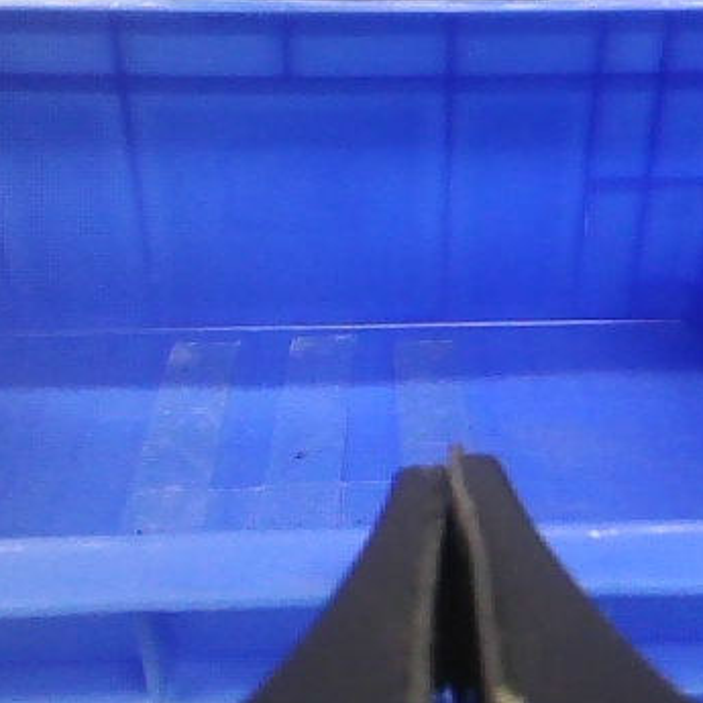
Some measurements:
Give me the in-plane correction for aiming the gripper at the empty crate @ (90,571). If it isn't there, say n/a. left 5.2cm, then down 2.3cm
